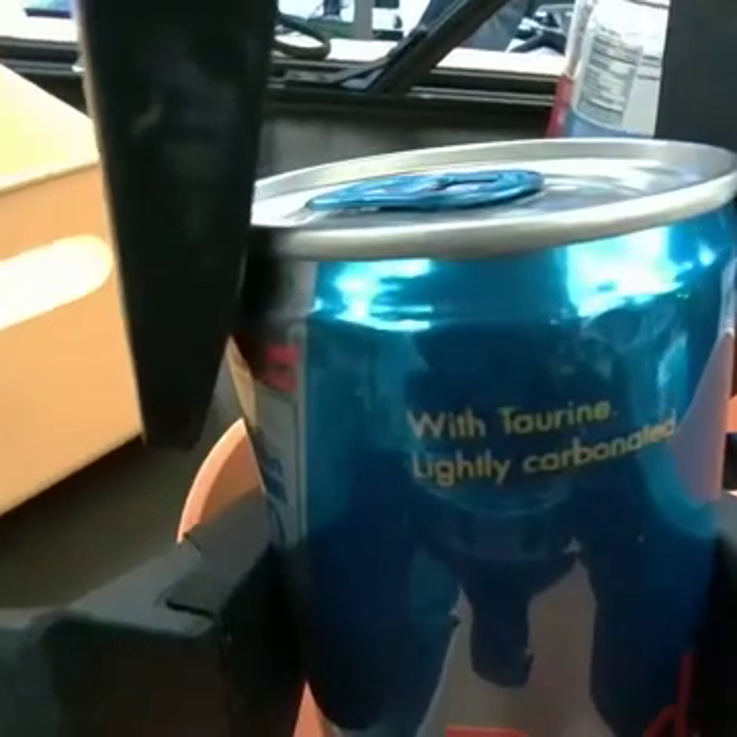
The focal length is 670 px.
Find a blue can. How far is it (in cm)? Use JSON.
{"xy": [480, 355], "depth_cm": 5.6}
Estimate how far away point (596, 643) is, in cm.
7.0
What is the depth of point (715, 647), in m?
0.08
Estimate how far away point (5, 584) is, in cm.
21.2
